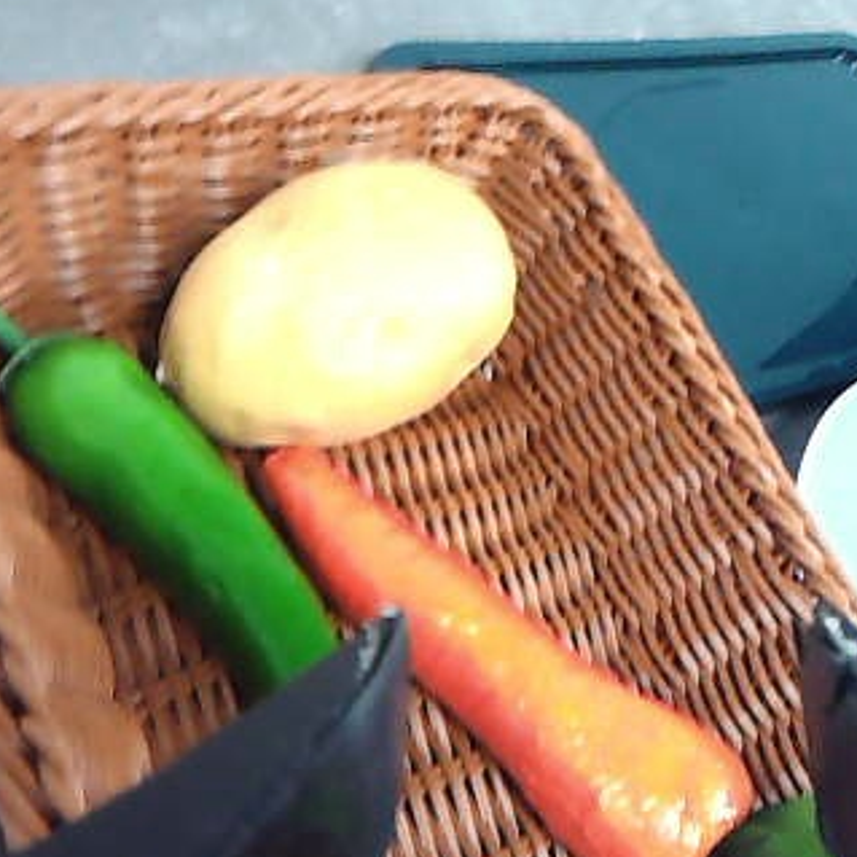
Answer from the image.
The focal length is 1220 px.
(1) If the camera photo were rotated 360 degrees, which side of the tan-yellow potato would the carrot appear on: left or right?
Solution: right
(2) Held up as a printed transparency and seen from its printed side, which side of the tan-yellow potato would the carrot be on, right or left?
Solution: right
